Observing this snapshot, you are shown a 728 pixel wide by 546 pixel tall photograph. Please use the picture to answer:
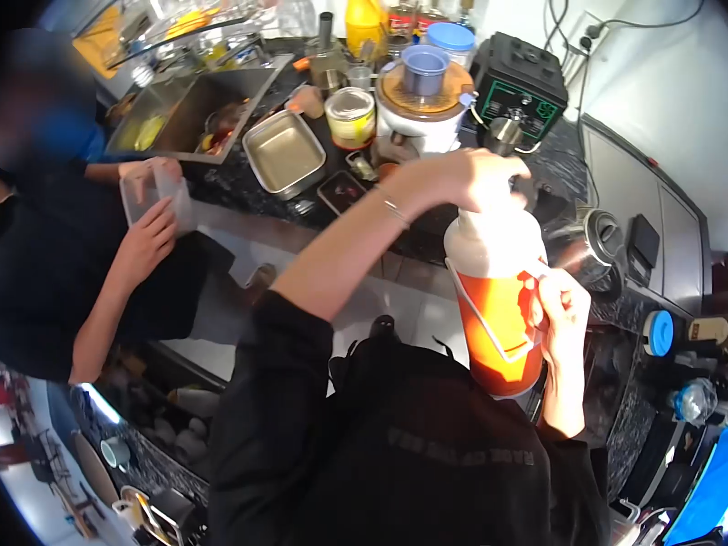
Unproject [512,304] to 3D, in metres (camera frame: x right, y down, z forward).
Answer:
(0.178, 0.038, 0.302)

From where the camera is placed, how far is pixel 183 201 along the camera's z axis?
505mm

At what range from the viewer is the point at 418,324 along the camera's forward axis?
138.6 centimetres

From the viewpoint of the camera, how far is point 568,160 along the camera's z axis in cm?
57.1

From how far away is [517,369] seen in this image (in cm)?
37.1

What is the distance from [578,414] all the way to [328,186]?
0.610 meters

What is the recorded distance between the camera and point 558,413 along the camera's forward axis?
25.7cm

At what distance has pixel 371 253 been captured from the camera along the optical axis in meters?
0.241

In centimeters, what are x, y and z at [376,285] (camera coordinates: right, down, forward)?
(6.6, 6.7, 143.5)

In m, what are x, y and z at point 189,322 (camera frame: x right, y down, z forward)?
(-0.456, 0.126, 0.617)

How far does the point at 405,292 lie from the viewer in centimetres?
139.5

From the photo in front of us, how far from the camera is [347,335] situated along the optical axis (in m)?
1.353

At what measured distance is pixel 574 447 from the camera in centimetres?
22.8
